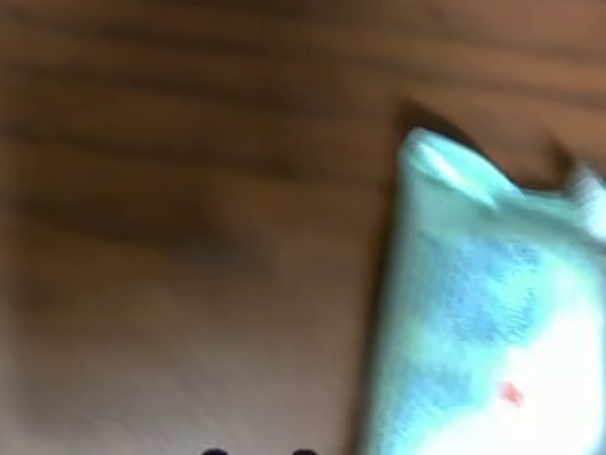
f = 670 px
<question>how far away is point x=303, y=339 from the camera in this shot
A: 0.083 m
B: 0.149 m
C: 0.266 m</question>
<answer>B</answer>
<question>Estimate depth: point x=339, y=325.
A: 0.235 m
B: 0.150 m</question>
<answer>B</answer>
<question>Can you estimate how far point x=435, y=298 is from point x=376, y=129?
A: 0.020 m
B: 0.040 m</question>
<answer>B</answer>
